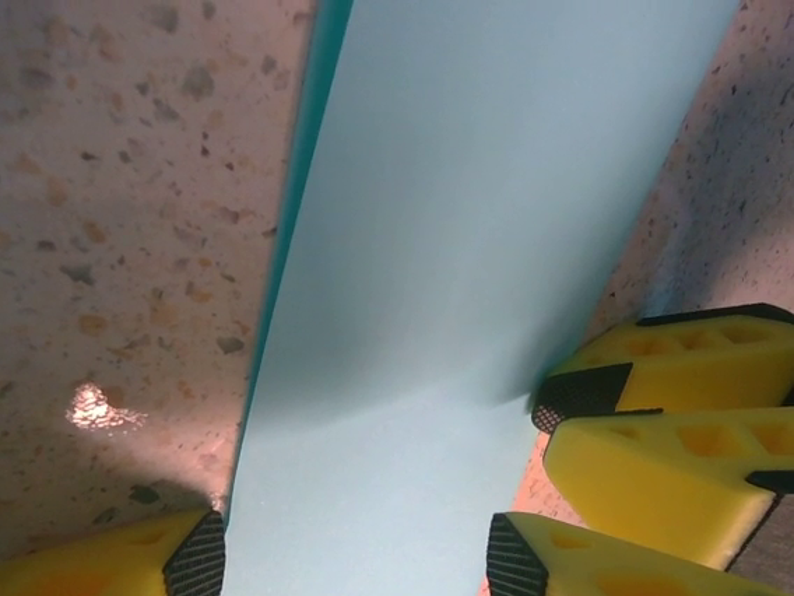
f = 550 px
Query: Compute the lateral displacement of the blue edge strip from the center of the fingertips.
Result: left 4 millimeters
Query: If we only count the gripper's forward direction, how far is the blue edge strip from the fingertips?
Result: 10 millimeters
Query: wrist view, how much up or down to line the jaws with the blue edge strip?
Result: up 72 millimeters
